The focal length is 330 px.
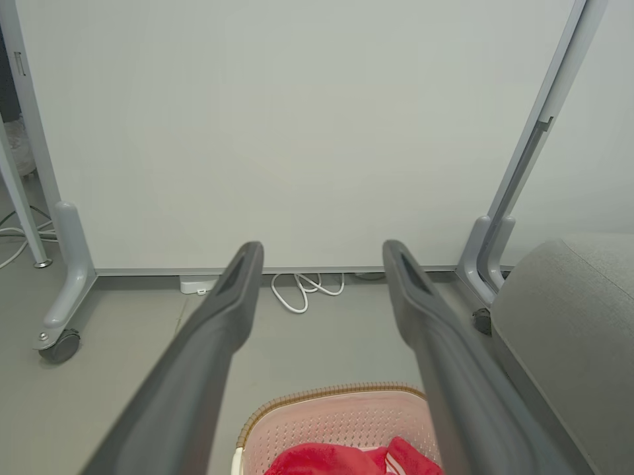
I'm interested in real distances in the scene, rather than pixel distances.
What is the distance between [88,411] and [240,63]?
2.118ft

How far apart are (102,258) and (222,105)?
0.436m

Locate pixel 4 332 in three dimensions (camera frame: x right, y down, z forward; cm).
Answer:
(-63.2, 19.3, 65.8)

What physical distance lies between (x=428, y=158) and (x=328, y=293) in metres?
0.422

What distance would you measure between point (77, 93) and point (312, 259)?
0.559 metres

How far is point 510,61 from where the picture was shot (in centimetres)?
60.9

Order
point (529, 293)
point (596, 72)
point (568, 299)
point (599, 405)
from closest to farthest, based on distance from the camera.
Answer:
1. point (599, 405)
2. point (568, 299)
3. point (529, 293)
4. point (596, 72)

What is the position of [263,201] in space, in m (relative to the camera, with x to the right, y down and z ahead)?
(-0.115, -0.078, 0.701)

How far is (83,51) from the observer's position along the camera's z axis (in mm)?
509

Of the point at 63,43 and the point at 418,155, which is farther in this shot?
the point at 418,155

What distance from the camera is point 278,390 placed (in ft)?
2.024

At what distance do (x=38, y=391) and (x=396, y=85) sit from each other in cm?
85.3

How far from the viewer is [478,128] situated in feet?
2.225

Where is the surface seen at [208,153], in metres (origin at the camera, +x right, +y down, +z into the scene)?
(-0.208, -0.163, 0.627)

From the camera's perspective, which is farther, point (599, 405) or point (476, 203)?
point (476, 203)

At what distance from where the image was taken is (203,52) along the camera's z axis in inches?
21.03

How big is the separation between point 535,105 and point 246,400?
0.847m

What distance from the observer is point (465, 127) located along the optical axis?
0.674 m

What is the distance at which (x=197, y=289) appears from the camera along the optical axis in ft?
2.648

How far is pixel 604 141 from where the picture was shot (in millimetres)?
729

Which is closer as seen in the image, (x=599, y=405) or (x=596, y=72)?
(x=599, y=405)

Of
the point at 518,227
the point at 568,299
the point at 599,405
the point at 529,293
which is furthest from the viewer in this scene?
the point at 518,227

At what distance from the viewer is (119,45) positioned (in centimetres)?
51.2
